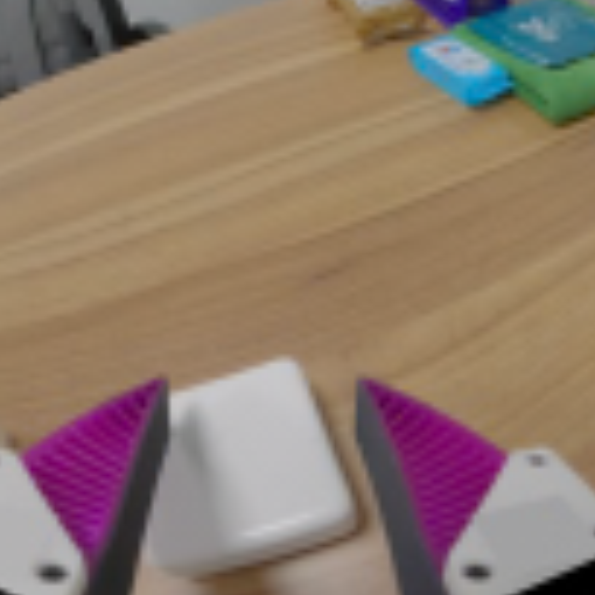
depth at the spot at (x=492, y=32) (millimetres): 349
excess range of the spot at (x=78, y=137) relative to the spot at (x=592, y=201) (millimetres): 145
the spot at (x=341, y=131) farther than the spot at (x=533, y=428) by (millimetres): 147
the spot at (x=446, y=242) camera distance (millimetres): 270
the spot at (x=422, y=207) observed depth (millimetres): 289
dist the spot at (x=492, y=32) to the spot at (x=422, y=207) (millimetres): 187
